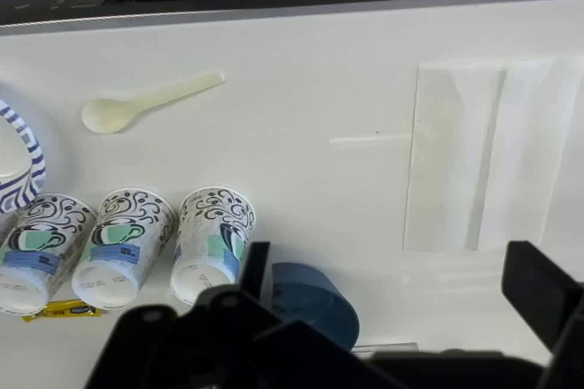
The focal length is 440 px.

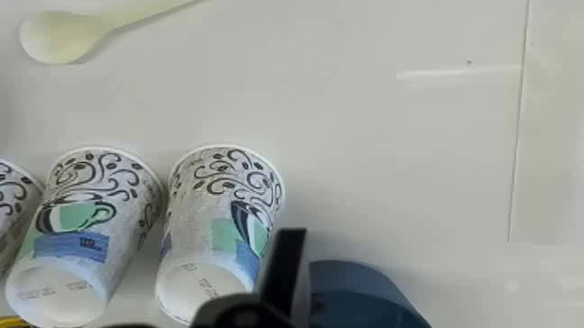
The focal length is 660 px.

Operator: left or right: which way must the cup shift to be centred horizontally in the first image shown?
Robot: Right
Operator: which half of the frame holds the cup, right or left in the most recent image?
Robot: Left
